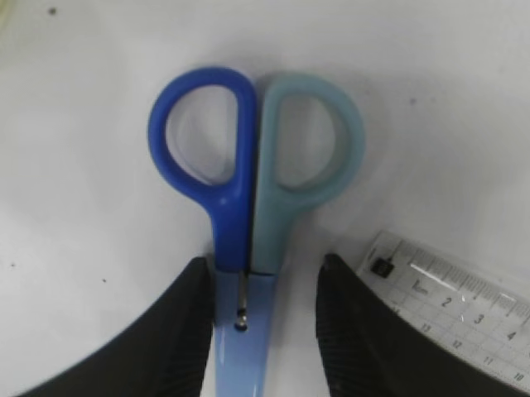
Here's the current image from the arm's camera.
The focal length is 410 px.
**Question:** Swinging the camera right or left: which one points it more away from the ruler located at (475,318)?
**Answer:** left

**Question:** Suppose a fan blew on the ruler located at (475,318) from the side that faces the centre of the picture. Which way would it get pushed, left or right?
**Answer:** right

